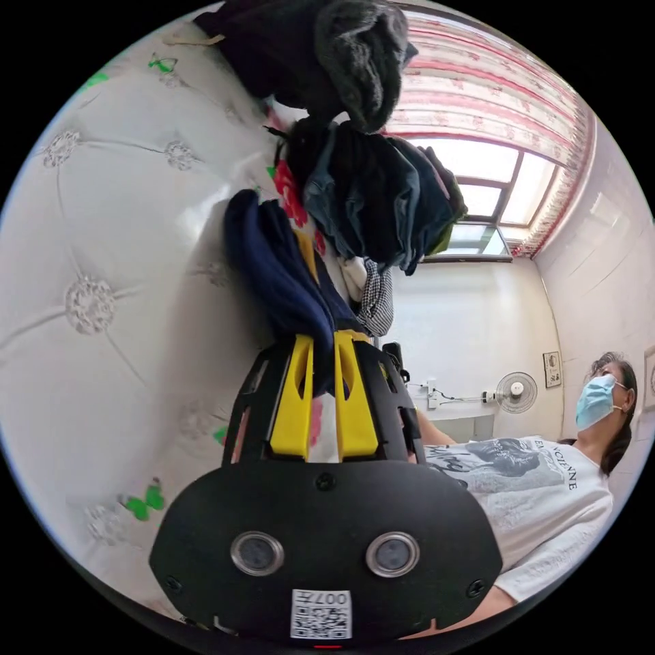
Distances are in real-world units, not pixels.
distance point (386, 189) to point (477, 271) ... 87 inches
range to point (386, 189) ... 11 inches
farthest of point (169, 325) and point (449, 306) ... point (449, 306)
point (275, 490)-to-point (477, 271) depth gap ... 67 inches
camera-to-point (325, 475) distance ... 2 inches
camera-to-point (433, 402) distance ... 66 inches
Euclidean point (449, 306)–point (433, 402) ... 41 inches
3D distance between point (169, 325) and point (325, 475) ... 5 inches
